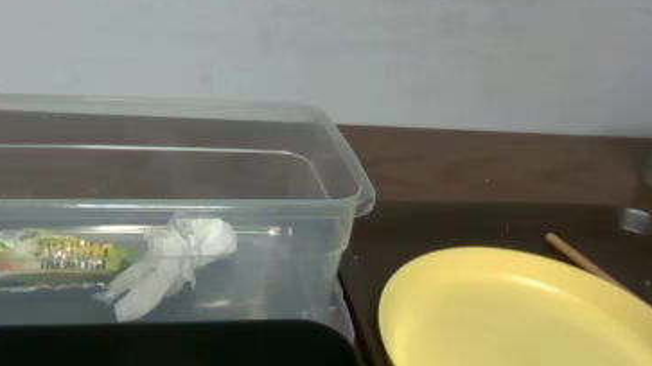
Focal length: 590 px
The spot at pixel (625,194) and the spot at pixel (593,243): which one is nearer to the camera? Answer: The spot at pixel (593,243).
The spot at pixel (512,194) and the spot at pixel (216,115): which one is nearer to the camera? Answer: The spot at pixel (216,115).
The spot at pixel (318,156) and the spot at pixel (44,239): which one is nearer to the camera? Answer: The spot at pixel (44,239).
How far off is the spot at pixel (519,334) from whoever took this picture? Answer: 363mm.
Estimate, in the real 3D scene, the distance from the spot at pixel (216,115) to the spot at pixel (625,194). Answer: 405mm.
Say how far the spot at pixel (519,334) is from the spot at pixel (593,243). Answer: 155mm.
